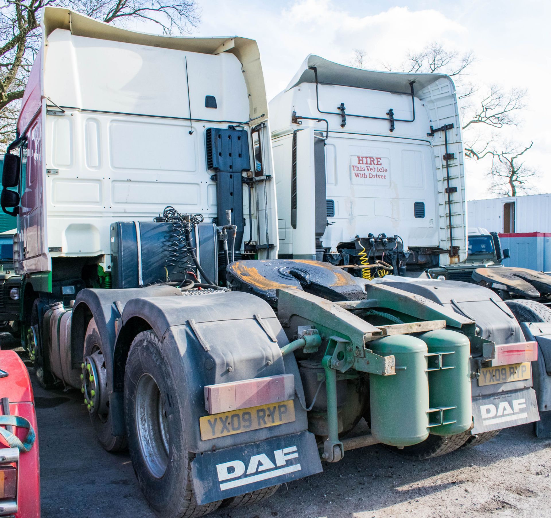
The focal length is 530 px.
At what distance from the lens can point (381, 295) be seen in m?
3.23

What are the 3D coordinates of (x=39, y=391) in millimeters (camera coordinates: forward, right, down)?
(5672, -2550, 1435)

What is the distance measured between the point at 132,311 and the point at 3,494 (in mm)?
1182

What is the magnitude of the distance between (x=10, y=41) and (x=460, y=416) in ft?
56.9

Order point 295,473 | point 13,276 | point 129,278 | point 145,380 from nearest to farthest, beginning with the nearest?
1. point 295,473
2. point 145,380
3. point 129,278
4. point 13,276

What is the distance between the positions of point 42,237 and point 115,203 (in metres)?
0.71

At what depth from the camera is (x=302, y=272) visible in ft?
13.6

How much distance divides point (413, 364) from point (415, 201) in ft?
14.7

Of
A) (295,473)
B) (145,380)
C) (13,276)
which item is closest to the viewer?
(295,473)

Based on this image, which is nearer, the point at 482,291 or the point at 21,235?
the point at 482,291

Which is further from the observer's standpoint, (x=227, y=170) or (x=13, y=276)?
(x=13, y=276)

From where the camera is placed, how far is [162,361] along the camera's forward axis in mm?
2662

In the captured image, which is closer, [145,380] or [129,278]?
[145,380]

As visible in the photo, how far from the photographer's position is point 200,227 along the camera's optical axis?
4.72 meters

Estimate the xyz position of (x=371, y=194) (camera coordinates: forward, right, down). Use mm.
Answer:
(6379, 1162, -778)

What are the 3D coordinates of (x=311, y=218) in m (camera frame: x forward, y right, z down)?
(5.67, 0.39, -0.44)

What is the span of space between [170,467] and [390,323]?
4.97 ft

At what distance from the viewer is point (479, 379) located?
291 cm

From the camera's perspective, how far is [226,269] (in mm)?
4406

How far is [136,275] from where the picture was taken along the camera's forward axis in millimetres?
4461

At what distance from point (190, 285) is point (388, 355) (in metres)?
2.01

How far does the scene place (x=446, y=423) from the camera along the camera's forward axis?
2.56m

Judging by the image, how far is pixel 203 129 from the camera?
539 cm
